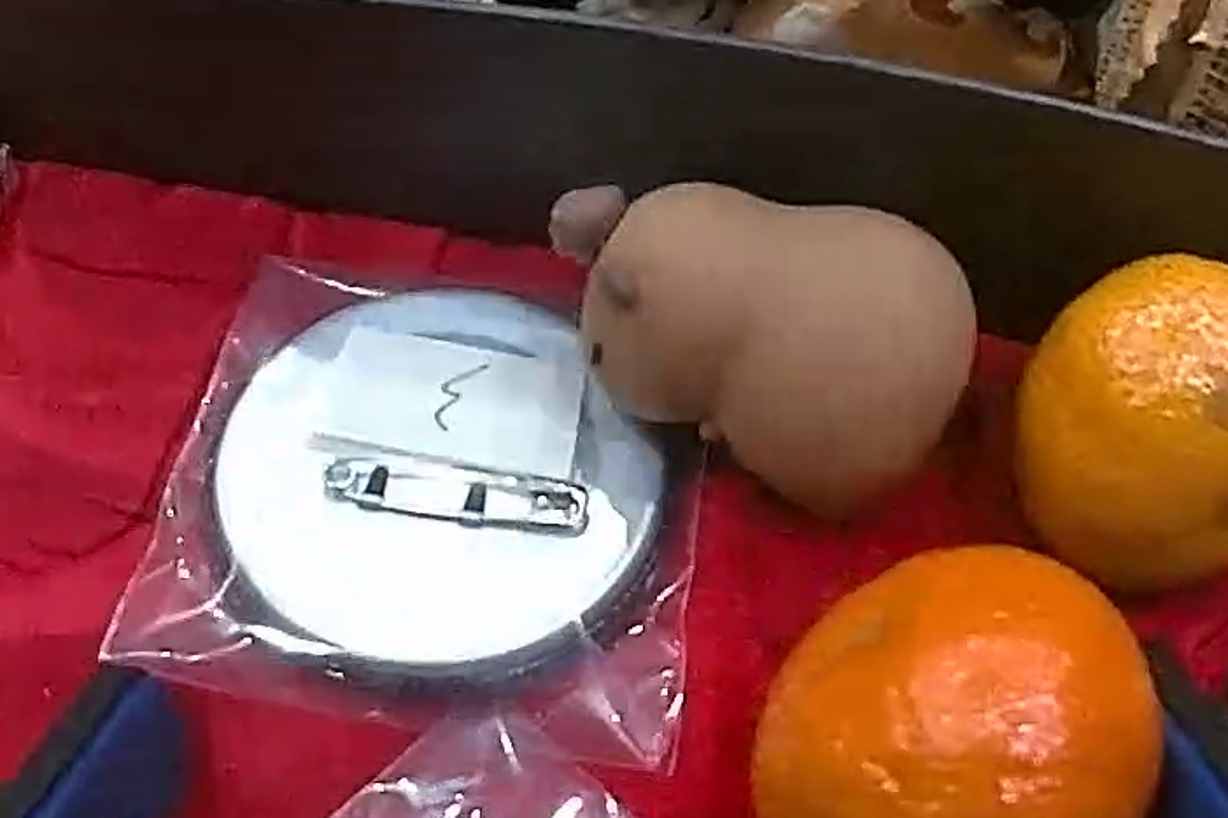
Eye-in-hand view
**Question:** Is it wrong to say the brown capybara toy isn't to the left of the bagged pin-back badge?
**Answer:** no

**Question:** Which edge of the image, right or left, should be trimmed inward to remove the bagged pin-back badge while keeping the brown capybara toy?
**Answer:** left

